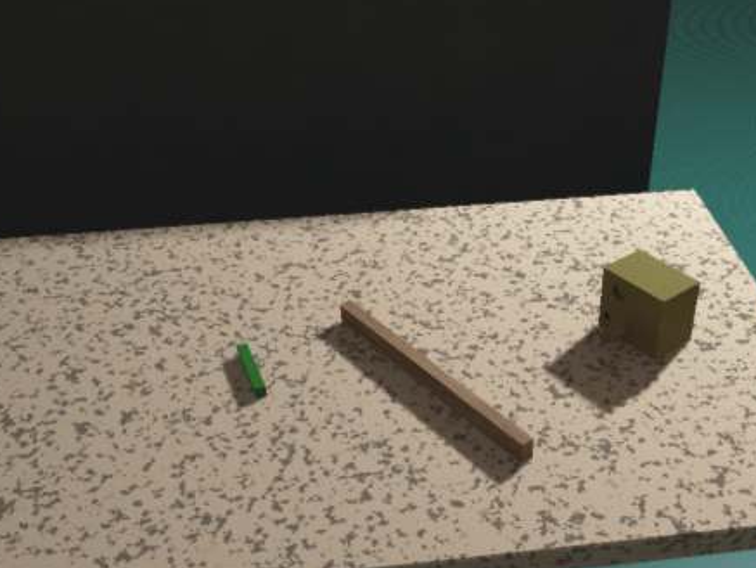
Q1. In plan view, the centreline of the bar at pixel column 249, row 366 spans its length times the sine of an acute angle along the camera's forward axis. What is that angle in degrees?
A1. 71

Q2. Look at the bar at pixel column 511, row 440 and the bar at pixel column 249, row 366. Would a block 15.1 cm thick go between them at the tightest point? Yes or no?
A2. No

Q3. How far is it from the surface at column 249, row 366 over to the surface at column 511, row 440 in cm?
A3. 27.6

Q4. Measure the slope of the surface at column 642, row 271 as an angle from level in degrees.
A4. 0

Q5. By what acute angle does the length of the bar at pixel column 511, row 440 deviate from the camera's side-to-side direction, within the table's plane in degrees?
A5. 55

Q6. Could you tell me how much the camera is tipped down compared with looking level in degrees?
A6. 33

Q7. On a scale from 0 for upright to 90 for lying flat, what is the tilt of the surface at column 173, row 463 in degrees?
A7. 90

